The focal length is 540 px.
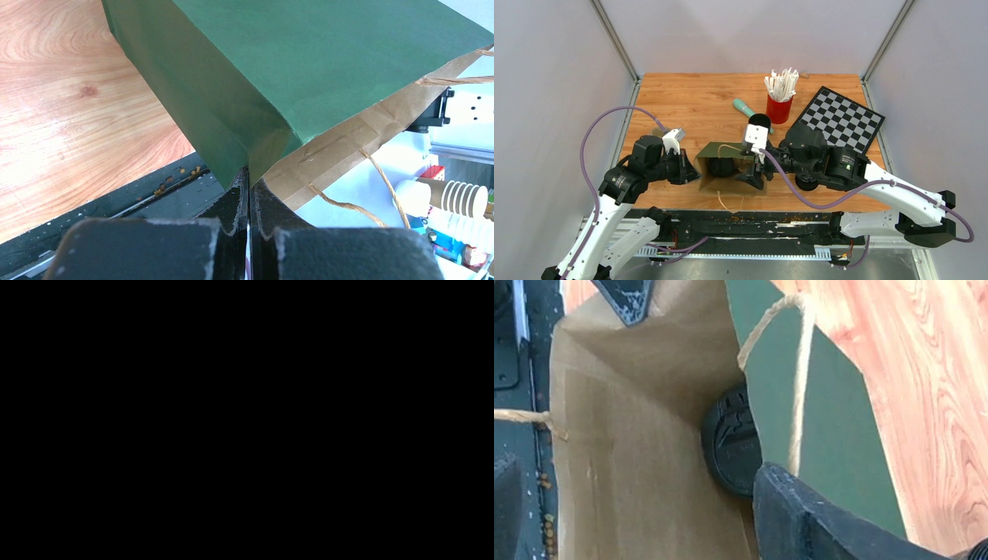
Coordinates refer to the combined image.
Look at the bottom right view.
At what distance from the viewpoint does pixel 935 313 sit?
0.622 meters

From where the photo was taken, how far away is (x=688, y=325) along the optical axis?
1.065ft

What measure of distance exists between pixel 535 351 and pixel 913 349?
392 mm

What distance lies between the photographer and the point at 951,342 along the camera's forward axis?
0.614m

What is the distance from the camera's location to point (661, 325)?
1.037ft

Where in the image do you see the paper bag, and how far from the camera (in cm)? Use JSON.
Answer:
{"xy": [633, 531], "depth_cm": 32.7}

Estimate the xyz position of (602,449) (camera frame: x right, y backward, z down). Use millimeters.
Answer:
(-85, -320, 18)

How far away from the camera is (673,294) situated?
296 millimetres

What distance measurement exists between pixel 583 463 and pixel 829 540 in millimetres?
237

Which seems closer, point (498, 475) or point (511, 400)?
point (498, 475)

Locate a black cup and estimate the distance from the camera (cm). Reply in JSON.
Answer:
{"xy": [733, 440], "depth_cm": 41.9}

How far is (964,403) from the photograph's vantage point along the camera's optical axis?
1.943ft

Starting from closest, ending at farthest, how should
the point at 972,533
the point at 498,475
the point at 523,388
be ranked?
the point at 498,475
the point at 523,388
the point at 972,533

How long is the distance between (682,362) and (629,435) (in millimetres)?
61

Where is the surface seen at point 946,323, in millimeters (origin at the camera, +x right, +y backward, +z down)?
(220, -621, -105)

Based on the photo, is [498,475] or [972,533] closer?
[498,475]

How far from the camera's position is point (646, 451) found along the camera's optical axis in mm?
360

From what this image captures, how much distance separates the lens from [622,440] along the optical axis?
0.341 metres

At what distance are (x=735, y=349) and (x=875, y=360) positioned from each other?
0.848 feet
